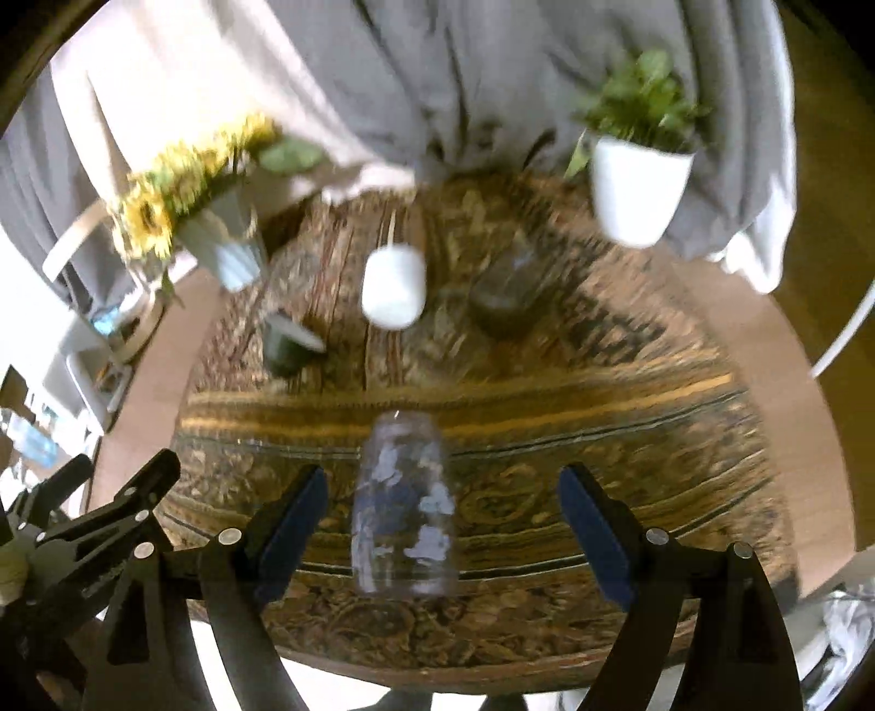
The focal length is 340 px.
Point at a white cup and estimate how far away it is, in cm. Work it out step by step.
Position in the image: (393, 285)
Opposite edges: (362, 286), (425, 286)
Size in pixels = 425 − 362 = 63 px
Real size ≈ 6.5 cm
Depth = focal length × real size / size in pixels = 340 × 6.5 / 63 = 35.1 cm
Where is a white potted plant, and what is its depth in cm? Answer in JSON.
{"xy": [642, 122], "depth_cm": 26.3}
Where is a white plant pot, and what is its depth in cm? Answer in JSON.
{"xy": [639, 184], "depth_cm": 30.2}
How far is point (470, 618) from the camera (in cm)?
19.3
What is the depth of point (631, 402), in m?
0.268
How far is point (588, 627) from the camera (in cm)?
17.3
